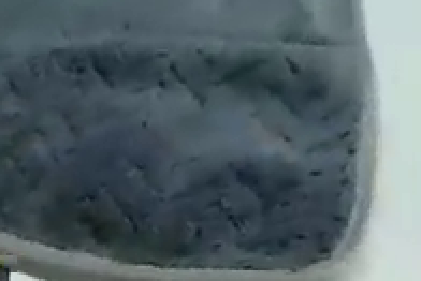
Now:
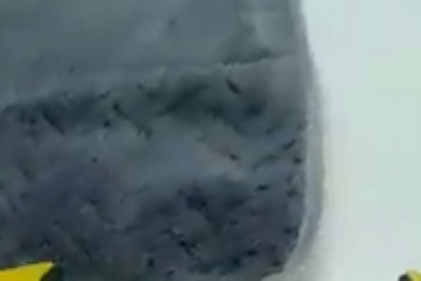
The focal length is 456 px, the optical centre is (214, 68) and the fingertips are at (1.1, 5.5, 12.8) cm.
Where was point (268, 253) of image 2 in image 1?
[316, 239]
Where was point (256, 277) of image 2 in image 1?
[304, 262]
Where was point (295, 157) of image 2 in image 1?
[349, 148]
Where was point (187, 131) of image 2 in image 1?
[242, 104]
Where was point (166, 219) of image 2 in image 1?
[215, 191]
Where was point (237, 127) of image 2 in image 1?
[293, 109]
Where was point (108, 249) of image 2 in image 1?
[154, 218]
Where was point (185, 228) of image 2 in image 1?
[235, 202]
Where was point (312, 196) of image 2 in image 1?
[363, 187]
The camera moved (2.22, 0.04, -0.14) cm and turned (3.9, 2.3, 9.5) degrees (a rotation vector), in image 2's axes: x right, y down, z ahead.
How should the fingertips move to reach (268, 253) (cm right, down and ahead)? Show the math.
Match in image 1: (316, 239)
Lens distortion: too large to triangulate
Depth by eye ≈ 15.1 cm
Right of the camera ≈ 1.9 cm
Down from the camera ≈ 6.6 cm
Offset = (right, down, depth) - fingertips = (1.9, 6.6, 15.1) - (1.1, 5.5, 12.8) = (0.8, 1.1, 2.3) cm
Is that point where the fingertips would close? no
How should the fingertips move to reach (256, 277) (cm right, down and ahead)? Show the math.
Match in image 1: (304, 262)
Lens distortion: too large to triangulate
Depth by eye ≈ 14.2 cm
Right of the camera ≈ 1.4 cm
Down from the camera ≈ 7.1 cm
Offset = (right, down, depth) - fingertips = (1.4, 7.1, 14.2) - (1.1, 5.5, 12.8) = (0.3, 1.6, 1.4) cm
Is that point where the fingertips would close? maybe
